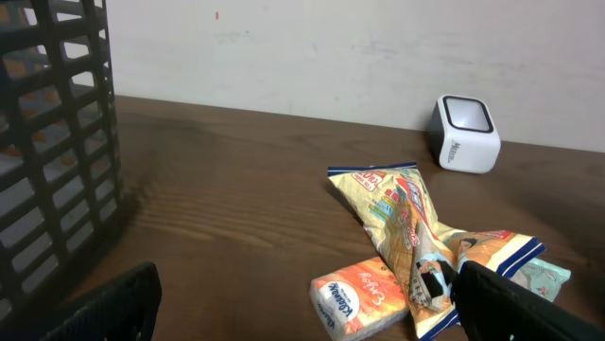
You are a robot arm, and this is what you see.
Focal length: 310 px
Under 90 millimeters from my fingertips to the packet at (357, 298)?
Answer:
No.
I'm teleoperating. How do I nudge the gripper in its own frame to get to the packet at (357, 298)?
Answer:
Right by 42 millimeters, down by 122 millimeters, forward by 100 millimeters.
